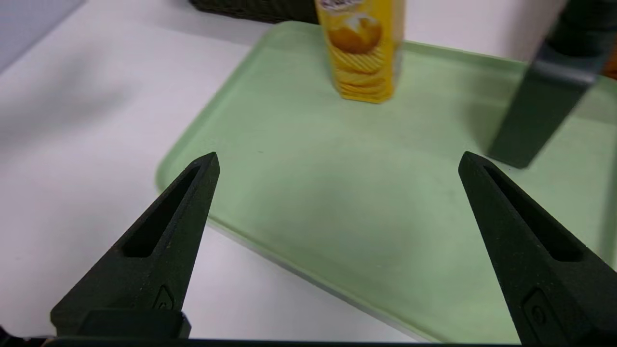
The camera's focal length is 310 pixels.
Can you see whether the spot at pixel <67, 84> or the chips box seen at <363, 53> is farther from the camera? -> The spot at pixel <67, 84>
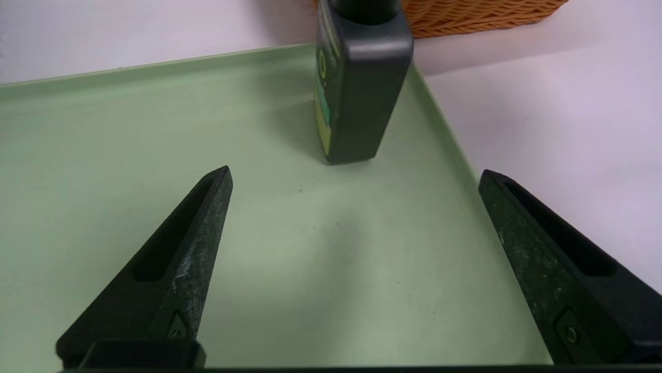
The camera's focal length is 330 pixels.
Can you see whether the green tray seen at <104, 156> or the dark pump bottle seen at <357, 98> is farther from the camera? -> The green tray
